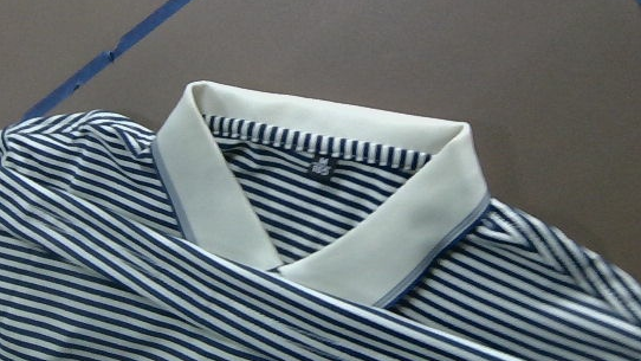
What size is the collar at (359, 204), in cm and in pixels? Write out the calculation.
Real size ≈ 17.6 cm
Endpoints: (160, 173), (473, 223)
Size in pixels = √((473 - 160)² + (223 - 173)²) = 317 px
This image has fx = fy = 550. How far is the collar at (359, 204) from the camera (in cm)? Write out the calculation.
Depth = focal length × real size / size in pixels = 550 × 17.6 / 317 = 30.5 cm
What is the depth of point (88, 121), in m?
0.34
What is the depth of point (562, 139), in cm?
29.1
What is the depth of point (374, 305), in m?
0.27
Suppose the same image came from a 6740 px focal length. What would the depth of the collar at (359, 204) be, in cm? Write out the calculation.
Depth = focal length × real size / size in pixels = 6740 × 17.6 / 317 = 374.2 cm
